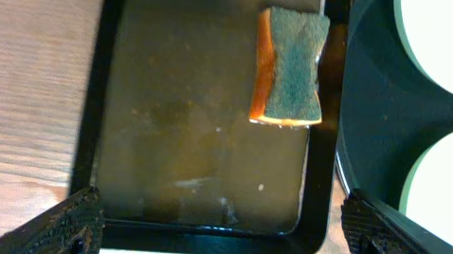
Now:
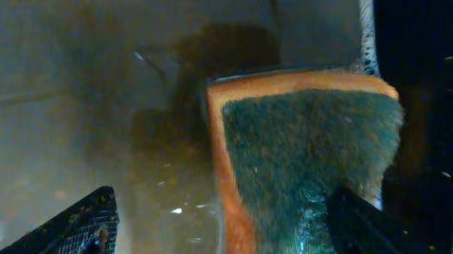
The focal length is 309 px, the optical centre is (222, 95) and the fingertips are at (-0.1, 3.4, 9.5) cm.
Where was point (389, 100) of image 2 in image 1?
[324, 25]
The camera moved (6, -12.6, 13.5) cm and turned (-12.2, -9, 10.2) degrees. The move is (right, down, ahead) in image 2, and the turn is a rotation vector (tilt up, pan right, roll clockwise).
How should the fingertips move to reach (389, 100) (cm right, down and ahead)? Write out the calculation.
Match in image 1: (324, 25)
Lens distortion: small
Corrected for the turn = (324, 25) rotated by (12.2, 9, -10.2) degrees = (370, -81)
Parallax in y = -81 - 100 = -181 px
Pixels from centre = -81 - 95 = -176 px
Depth = (focal length * move down - pixels from centre * move ahead) / parallax = (309 * (-12.6) - (-176) * 13.5) / (-181) = (-3893.4 - (-2376)) / (-181) = -1517.4 / (-181) = 8.4 cm
Right of the camera = (x - centre x) * depth / focal length = (389 - 222) * 8.4 / 309 = 4.5 cm
Down from the camera = (y - centre y) * depth / focal length = (100 - 95) * 8.4 / 309 = 0.1 cm
From the fingertips = (right, down, depth) - fingertips = (4.5, 0.1, 8.4) - (-0.1, 3.4, 9.5) = (4.6, -3.3, -1.1) cm
Between the fingers? no
